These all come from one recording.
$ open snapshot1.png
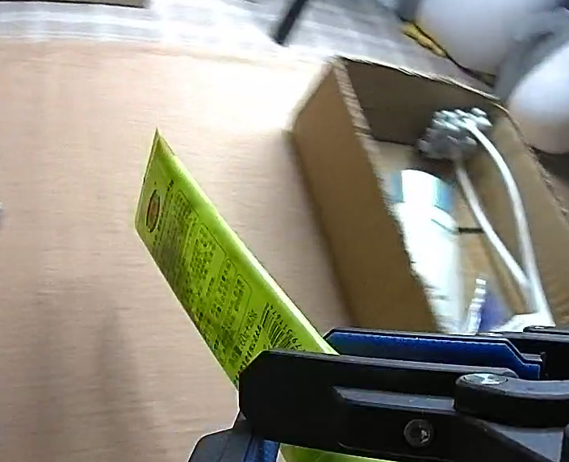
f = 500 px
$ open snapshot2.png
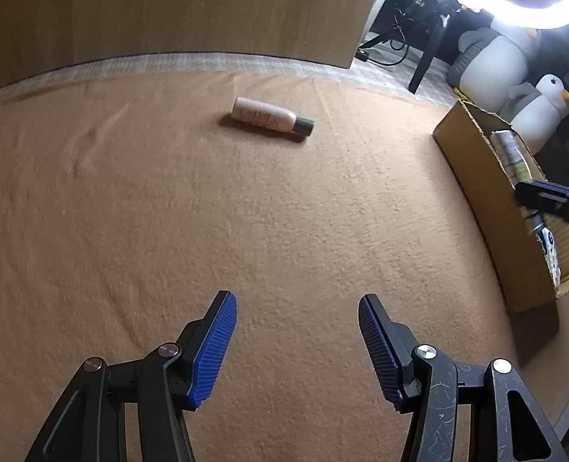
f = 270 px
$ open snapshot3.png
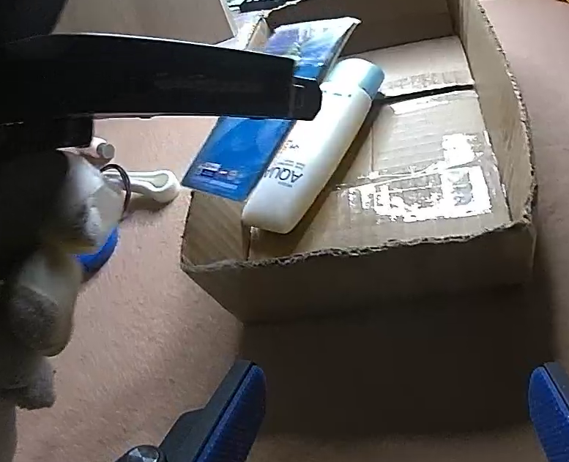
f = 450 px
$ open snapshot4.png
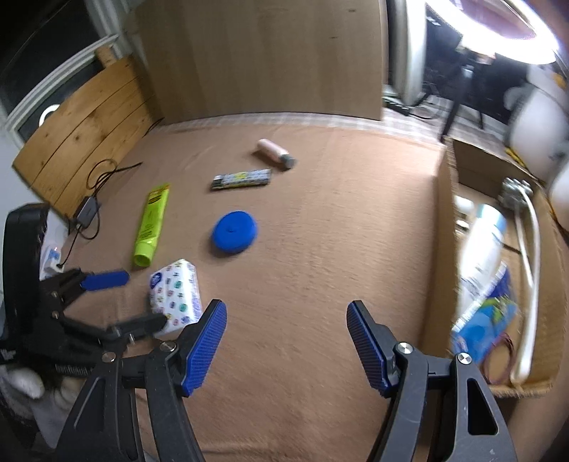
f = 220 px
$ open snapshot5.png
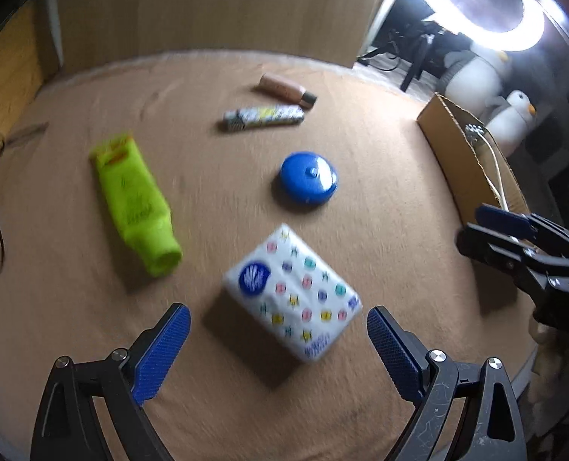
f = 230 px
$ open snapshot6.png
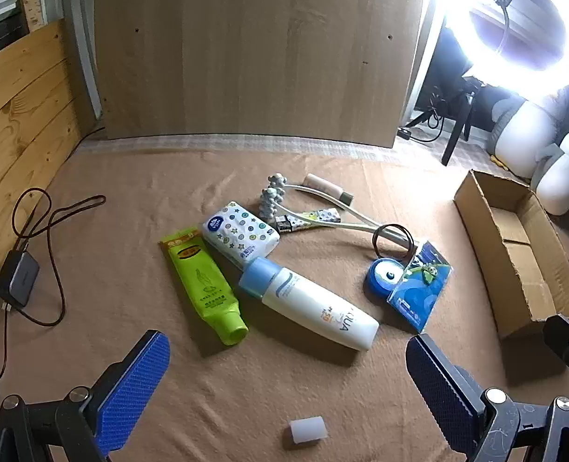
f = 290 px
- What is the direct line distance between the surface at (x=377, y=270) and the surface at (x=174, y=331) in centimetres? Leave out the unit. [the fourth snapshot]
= 20.4
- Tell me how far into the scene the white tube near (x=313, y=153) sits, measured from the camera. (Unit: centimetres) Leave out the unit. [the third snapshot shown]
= 27.6
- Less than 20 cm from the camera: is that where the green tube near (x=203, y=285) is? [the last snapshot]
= no
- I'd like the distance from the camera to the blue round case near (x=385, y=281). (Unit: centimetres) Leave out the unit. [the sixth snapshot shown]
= 30.3
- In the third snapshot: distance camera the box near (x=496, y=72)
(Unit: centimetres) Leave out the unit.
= 23.0
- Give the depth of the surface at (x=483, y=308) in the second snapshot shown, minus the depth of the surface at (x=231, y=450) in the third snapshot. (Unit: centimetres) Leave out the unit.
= 11.0
